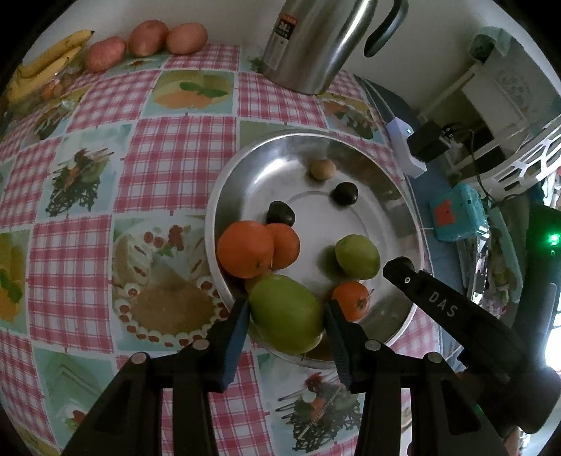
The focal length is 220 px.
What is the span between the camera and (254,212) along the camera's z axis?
192 mm

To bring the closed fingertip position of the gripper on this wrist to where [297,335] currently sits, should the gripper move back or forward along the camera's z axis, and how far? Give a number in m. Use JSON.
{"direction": "back", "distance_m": 0.026}

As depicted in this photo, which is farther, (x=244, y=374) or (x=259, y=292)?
(x=244, y=374)

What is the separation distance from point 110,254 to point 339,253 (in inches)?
8.03

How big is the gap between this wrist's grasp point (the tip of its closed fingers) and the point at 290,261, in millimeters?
45

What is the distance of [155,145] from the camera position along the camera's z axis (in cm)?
17.6

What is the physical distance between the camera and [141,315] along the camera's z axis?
0.139 m

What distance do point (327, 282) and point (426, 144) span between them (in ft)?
0.845

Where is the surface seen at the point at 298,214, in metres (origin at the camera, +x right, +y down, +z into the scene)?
(0.015, -0.031, 0.209)

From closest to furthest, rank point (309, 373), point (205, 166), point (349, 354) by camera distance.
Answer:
point (349, 354) < point (309, 373) < point (205, 166)

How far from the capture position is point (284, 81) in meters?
0.253

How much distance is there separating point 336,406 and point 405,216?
222 millimetres

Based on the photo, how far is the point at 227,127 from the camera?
8.23 inches

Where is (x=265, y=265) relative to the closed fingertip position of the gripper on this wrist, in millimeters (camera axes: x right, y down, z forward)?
(-12, -22, 12)

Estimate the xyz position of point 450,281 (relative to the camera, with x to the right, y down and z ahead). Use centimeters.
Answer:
(27.7, 5.7, 27.8)

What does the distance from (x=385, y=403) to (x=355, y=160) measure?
0.788 ft

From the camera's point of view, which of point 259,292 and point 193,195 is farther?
point 193,195

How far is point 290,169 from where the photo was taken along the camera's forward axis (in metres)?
0.216

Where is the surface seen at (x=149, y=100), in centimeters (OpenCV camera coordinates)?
(-16.9, -18.4, 18.3)

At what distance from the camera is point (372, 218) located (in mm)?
238

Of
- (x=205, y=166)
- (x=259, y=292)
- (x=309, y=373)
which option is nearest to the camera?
(x=259, y=292)

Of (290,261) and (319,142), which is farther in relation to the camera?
(319,142)

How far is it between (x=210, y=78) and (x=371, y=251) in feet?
0.995

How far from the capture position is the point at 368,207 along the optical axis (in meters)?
0.240

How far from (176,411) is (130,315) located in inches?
5.30

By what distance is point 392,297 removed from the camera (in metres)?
0.210

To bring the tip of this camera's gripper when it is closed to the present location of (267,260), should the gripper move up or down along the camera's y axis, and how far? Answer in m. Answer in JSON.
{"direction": "up", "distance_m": 0.026}
